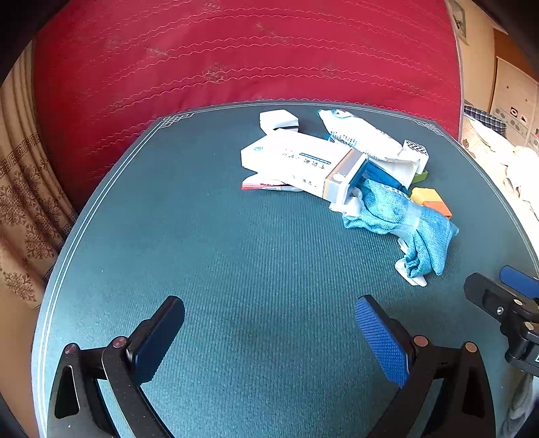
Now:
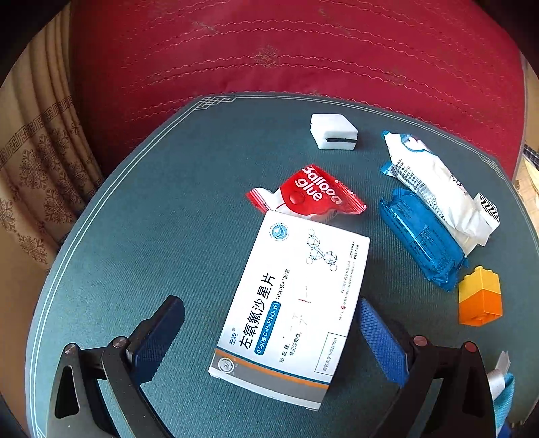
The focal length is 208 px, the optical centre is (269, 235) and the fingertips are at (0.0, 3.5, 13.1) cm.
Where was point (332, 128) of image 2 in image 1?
[277, 121]
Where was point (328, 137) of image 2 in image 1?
[275, 128]
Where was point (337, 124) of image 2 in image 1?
[281, 117]
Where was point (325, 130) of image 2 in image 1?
[272, 123]
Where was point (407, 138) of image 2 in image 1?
[336, 111]
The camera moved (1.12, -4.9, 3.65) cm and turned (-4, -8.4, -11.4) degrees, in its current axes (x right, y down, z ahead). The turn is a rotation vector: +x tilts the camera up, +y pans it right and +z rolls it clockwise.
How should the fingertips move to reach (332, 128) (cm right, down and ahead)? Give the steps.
Same point in image 1: (277, 121)
Lens distortion: too large to triangulate
Depth ~ 20.0 cm
Right of the camera ~ 6.9 cm
Down from the camera ~ -11.8 cm
Offset = (right, down, depth) - fingertips = (6.9, -11.8, 20.0) - (0.0, 3.5, 13.1) = (6.9, -15.3, 6.9) cm
Between the fingers? no
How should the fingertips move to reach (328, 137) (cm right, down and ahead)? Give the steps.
Same point in image 1: (275, 128)
Lens distortion: too large to triangulate
Depth ~ 20.5 cm
Right of the camera ~ 6.6 cm
Down from the camera ~ -10.8 cm
Offset = (right, down, depth) - fingertips = (6.6, -10.8, 20.5) - (0.0, 3.5, 13.1) = (6.6, -14.3, 7.4) cm
Between the fingers? no
